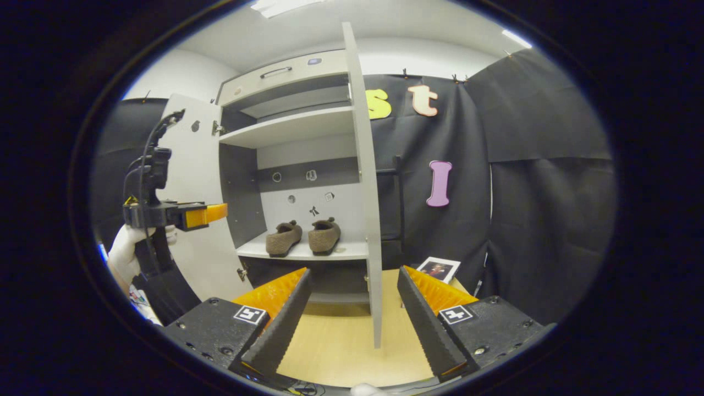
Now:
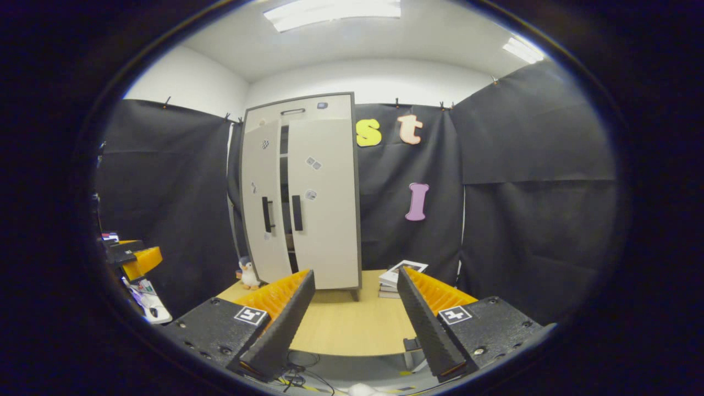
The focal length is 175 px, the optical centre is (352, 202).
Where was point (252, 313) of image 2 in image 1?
on the gripper
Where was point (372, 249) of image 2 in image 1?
[390, 244]
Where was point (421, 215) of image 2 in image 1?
[444, 200]
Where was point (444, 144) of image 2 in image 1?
[463, 117]
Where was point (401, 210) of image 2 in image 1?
[421, 194]
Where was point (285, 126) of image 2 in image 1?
[266, 91]
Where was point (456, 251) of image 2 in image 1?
[483, 243]
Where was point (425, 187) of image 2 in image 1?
[448, 165]
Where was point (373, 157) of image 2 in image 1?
[384, 130]
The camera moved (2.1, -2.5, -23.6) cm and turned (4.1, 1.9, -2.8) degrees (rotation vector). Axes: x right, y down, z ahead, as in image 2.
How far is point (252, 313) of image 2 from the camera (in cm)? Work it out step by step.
Match in image 1: it moves with the camera, so can't triangulate
Estimated depth ≈ 6.2 cm
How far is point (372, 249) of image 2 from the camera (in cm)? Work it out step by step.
Match in image 1: (390, 244)
Lens distortion: too large to triangulate
Estimated depth ≈ 122.9 cm
